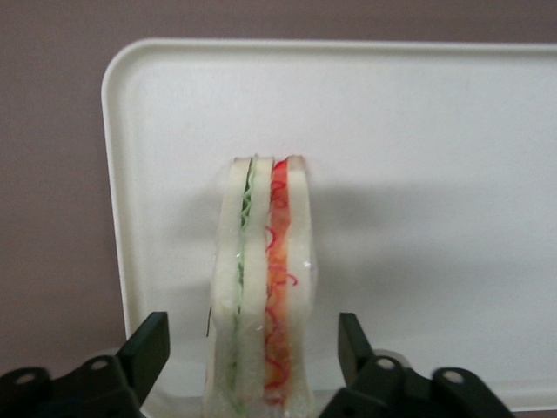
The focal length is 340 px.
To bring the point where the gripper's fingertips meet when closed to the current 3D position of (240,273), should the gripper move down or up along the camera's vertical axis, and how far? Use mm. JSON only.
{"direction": "up", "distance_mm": 23}

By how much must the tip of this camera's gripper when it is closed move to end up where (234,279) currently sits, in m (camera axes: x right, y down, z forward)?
(-0.011, -0.020, 0.002)

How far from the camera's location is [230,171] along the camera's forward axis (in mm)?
216

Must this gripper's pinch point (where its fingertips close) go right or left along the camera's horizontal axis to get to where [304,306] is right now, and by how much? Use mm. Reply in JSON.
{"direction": "right", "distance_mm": 23}

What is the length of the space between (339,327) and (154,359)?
0.253 feet

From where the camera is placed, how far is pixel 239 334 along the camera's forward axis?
0.151 m

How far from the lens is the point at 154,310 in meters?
0.239

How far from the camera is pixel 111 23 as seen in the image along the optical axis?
20.4 cm

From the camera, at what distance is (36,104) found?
21.1 cm

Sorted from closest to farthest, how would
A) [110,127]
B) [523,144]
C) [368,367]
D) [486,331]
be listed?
[368,367]
[110,127]
[523,144]
[486,331]

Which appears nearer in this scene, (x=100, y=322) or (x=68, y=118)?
(x=68, y=118)

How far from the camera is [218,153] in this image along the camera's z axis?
0.221 meters

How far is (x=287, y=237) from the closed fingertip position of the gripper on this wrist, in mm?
46

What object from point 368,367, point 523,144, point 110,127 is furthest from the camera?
point 523,144

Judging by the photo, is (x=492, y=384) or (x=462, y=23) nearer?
(x=462, y=23)

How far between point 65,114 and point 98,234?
0.080 metres

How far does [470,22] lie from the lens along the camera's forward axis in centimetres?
21.5

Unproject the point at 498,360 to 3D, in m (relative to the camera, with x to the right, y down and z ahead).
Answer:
(0.171, 0.116, 0.264)

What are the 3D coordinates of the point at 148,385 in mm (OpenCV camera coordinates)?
(-51, 66, 129)

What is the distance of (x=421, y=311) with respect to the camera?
0.252 m

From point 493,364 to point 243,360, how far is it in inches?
8.91

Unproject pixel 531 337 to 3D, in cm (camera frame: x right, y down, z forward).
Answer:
(19.6, 9.7, 26.2)

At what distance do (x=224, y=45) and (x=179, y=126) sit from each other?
0.057 metres

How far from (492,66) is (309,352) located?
235 millimetres

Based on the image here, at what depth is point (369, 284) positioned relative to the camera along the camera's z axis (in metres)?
0.245

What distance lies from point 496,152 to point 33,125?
30.7 centimetres

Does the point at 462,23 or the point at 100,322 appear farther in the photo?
the point at 100,322
